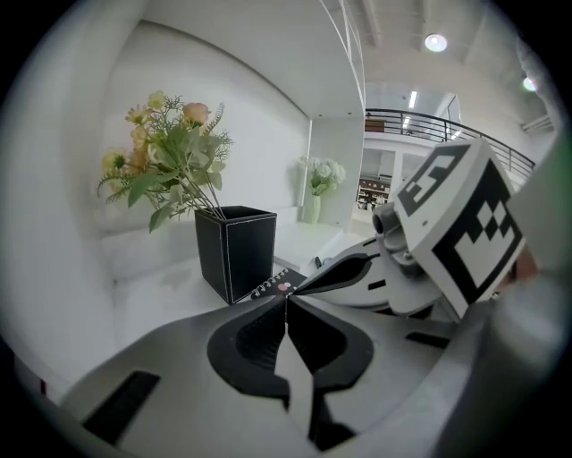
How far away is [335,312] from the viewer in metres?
0.071

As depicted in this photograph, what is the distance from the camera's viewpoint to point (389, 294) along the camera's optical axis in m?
0.064

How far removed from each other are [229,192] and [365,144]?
4.415 meters

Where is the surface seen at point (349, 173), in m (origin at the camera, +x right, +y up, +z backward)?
(0.267, 0.235, -0.511)

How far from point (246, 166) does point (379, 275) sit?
37.5 centimetres

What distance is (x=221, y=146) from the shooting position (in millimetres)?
229

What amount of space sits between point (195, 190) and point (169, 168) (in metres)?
0.058

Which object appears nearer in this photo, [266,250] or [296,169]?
[266,250]

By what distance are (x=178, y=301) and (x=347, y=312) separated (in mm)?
210

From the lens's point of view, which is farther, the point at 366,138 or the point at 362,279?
the point at 366,138

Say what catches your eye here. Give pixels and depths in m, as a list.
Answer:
- notebook [273, 286]: 0.202 m

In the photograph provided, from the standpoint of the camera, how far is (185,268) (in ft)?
0.718

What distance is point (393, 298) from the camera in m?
0.059

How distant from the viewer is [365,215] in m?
1.261

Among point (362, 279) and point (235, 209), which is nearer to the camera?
point (362, 279)

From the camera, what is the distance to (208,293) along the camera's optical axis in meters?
0.176

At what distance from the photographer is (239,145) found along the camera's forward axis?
11.97 inches

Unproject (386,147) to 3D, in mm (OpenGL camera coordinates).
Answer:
(2783, 2256, -2856)
